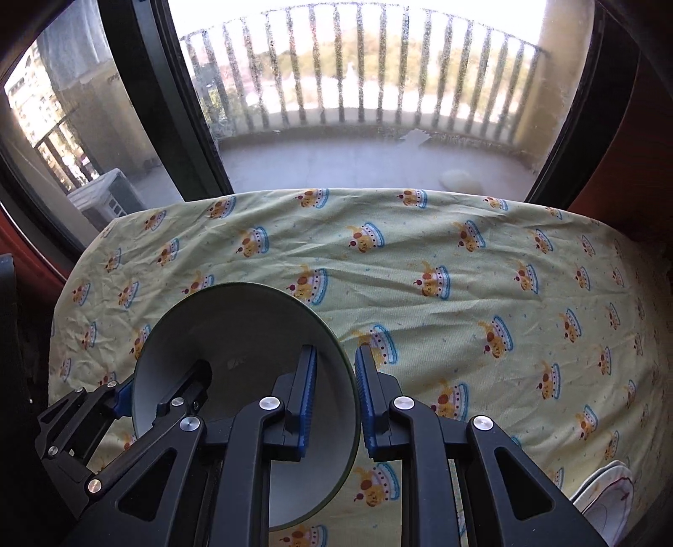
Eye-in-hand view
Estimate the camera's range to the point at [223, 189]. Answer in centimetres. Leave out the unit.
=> 51.3
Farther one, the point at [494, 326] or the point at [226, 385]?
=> point at [494, 326]
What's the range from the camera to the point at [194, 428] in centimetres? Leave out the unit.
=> 6.3
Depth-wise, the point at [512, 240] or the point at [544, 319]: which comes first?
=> point at [544, 319]
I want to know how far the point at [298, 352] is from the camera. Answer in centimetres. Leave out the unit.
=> 12.4
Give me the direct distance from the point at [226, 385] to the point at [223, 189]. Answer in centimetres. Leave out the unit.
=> 50.1
